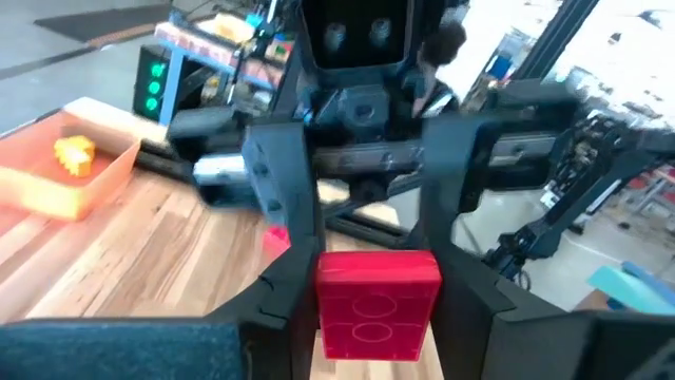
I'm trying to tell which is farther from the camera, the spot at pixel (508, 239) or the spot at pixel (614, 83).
the spot at pixel (614, 83)

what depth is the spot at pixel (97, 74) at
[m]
2.64 m

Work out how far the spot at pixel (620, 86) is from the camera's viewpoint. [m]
4.06 m

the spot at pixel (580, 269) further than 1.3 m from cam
yes

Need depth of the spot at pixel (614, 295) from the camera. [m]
2.48 m

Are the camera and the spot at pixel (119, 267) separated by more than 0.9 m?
no

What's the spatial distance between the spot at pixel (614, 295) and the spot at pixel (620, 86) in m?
2.91 m

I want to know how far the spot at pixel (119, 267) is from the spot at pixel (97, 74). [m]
2.91 m

